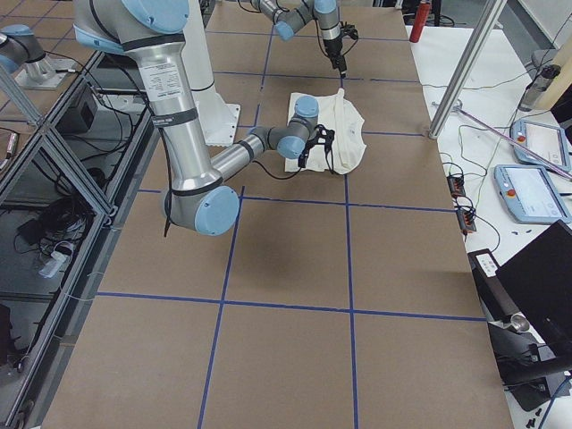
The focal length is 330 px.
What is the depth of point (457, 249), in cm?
112.5
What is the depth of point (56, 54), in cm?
185.6
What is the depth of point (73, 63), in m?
1.775
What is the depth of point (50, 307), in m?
1.721
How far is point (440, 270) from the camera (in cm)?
108.4
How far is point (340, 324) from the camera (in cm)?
98.0
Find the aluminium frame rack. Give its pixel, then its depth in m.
(85, 137), 2.452 m
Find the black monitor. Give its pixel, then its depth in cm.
(534, 287), 88.3 cm
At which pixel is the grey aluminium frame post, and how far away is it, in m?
(462, 77), 1.185 m
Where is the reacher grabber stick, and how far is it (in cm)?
(458, 107), 169.2 cm
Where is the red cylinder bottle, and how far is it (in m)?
(423, 13), 1.962 m
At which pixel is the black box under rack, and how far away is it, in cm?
(78, 118), 241.4 cm
